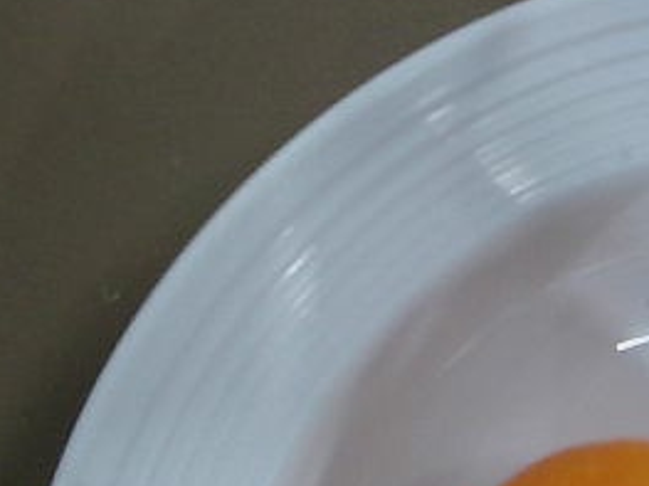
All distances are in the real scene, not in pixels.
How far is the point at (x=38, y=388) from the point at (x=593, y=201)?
About 3.7 inches.
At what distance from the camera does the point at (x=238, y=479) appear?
About 6.7 inches.
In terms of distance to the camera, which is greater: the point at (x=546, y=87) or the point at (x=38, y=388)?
The point at (x=38, y=388).
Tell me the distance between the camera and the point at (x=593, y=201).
About 6.7 inches.
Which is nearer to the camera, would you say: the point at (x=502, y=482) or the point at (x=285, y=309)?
The point at (x=285, y=309).
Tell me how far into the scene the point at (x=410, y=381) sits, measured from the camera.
About 7.1 inches.
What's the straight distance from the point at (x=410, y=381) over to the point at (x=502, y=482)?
About 1.0 inches.
